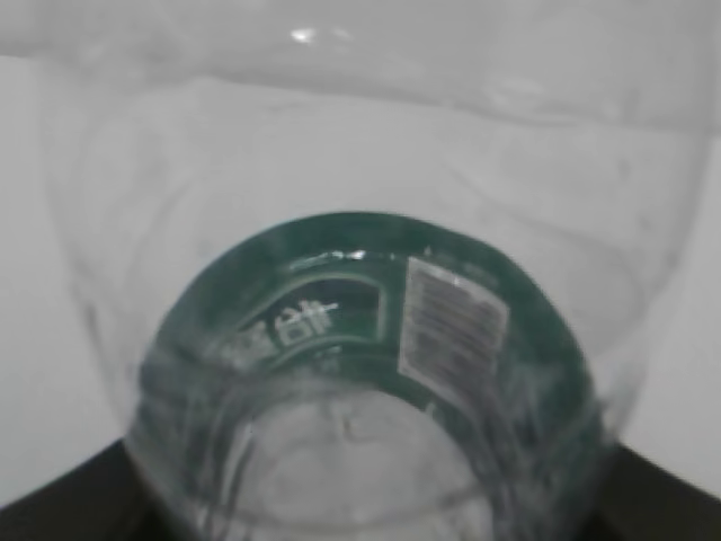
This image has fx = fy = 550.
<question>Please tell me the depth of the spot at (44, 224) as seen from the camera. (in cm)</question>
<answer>25.9 centimeters.</answer>
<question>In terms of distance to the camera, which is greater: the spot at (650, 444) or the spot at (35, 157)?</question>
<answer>The spot at (35, 157).</answer>
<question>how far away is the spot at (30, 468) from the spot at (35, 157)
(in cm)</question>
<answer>18.9 centimeters.</answer>
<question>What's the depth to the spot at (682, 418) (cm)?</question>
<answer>20.4 centimeters.</answer>
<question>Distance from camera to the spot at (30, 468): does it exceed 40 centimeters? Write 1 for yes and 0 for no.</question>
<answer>0</answer>
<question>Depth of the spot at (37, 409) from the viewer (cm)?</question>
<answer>18.6 centimeters.</answer>
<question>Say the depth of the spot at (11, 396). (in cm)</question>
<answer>18.9 centimeters.</answer>
